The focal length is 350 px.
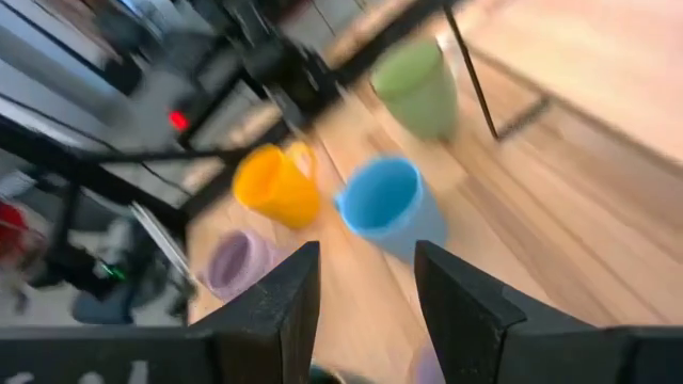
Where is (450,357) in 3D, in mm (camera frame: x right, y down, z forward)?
(26, 38, 80)

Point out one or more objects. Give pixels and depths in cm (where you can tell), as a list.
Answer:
- green mug (415, 82)
- orange mug (273, 184)
- blue mug (386, 203): 39.9 cm

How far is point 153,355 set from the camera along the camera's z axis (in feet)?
0.116

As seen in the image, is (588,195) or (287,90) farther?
(287,90)

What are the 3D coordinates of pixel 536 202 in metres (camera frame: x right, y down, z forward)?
(0.195, 0.008, 0.342)

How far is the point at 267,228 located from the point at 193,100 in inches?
20.05

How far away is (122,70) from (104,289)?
3047 mm

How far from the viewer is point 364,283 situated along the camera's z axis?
0.408m

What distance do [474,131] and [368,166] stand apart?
0.158m

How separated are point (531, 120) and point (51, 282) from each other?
874 mm

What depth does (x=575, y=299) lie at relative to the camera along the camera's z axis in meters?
0.284

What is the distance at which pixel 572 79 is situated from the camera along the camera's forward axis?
0.727 feet

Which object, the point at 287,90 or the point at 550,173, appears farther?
the point at 287,90

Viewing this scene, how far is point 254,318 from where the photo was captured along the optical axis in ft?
0.198

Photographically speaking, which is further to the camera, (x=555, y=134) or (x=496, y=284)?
(x=555, y=134)

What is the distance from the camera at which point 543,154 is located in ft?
1.188

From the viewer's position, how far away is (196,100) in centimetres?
88.2

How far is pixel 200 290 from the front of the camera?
1.907ft
